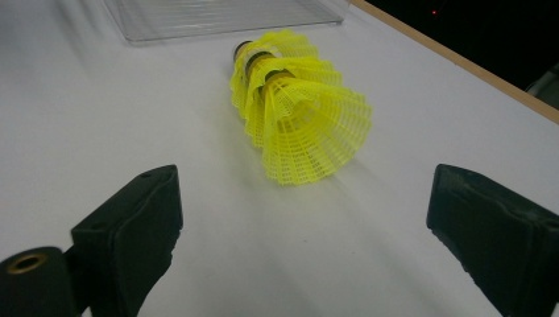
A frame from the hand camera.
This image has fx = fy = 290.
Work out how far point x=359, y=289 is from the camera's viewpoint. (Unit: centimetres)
13.9 centimetres

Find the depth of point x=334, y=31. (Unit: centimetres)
33.7 centimetres

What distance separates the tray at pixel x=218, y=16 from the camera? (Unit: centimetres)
30.4 centimetres

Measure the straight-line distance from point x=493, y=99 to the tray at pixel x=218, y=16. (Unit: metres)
0.303 metres

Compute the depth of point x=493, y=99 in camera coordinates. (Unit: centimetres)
29.8 centimetres

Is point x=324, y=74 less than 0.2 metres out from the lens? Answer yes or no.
yes

